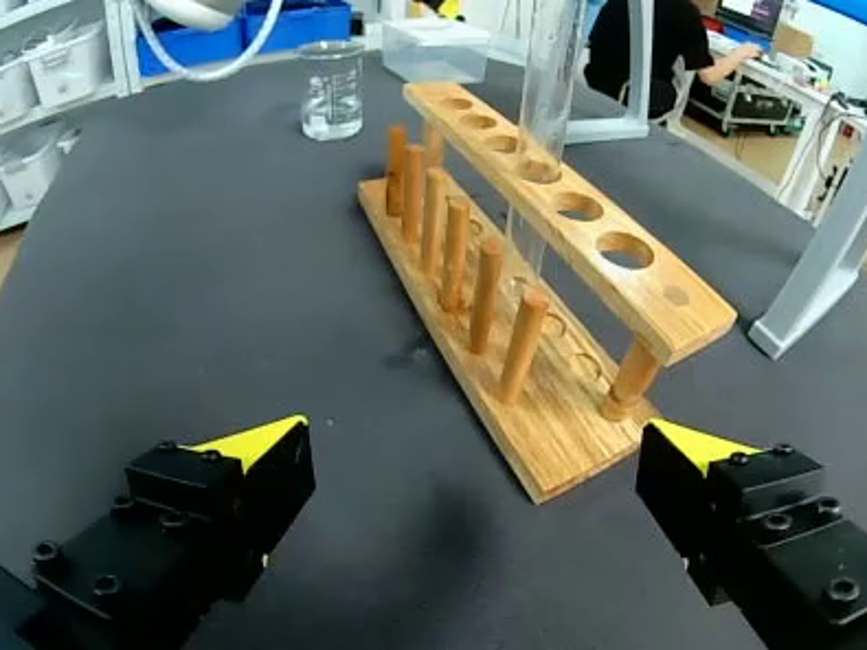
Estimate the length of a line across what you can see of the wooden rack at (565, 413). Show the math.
Real size: about 10.1 cm
Edge pixels: (446, 356), (591, 185)
Apparent size = sqrt((591 - 446)^2 + (356 - 185)^2) = 224 px
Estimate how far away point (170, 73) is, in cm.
133.1
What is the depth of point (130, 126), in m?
0.423
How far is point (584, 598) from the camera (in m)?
0.136
